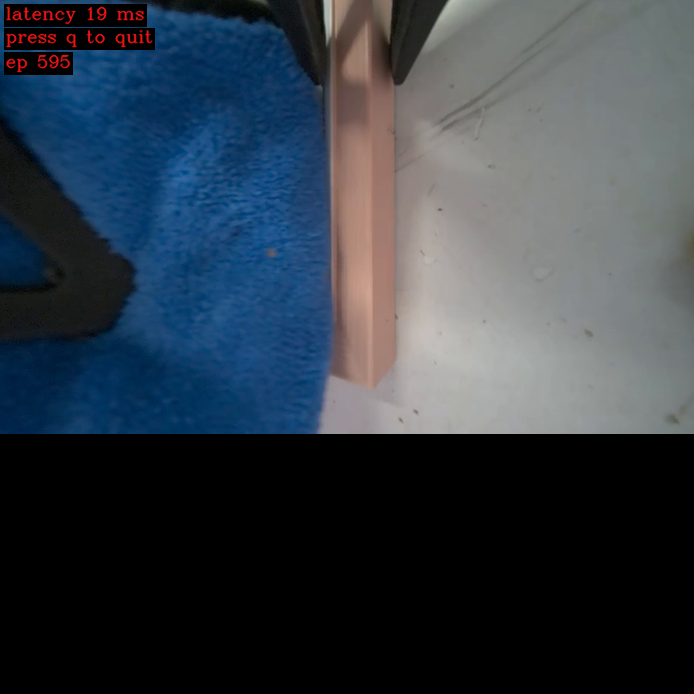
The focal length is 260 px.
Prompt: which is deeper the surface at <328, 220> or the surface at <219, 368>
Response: The surface at <328, 220>.

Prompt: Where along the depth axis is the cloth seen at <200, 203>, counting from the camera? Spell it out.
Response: Eight centimetres.

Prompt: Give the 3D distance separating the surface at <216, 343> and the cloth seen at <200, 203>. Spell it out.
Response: Four centimetres.

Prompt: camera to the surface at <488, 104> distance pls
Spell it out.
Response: Eight centimetres.

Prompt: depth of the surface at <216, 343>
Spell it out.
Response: Seven centimetres.

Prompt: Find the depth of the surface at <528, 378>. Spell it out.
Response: Eight centimetres.

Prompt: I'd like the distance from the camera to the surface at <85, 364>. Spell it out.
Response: Six centimetres.

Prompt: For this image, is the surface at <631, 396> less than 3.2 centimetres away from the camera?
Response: No.

